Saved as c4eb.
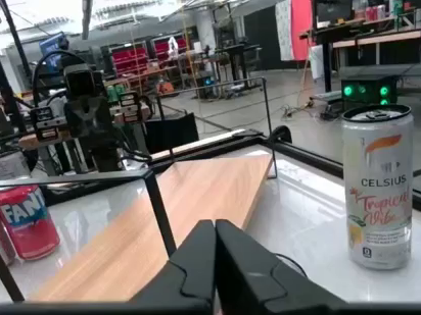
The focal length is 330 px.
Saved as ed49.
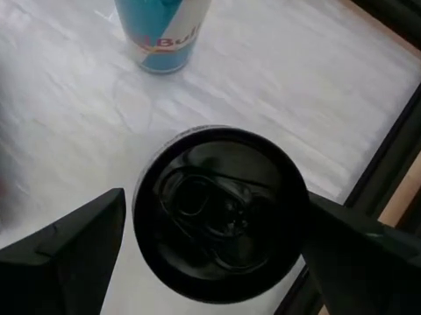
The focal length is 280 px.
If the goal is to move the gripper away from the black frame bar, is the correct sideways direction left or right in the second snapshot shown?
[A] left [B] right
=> A
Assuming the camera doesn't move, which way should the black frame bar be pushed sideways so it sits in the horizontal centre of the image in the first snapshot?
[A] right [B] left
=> A
